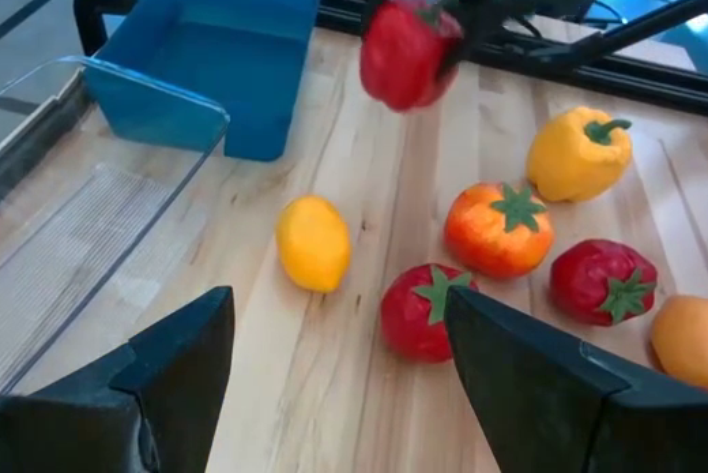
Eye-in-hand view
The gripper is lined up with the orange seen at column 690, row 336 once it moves 10 in right and 5 in down.
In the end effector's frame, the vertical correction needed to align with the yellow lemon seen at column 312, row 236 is 2 in down.
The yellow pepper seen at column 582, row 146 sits 15 in from the gripper's fingertips.
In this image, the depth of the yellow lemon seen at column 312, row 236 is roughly 13 in.
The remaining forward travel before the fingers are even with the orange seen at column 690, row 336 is 7 in.
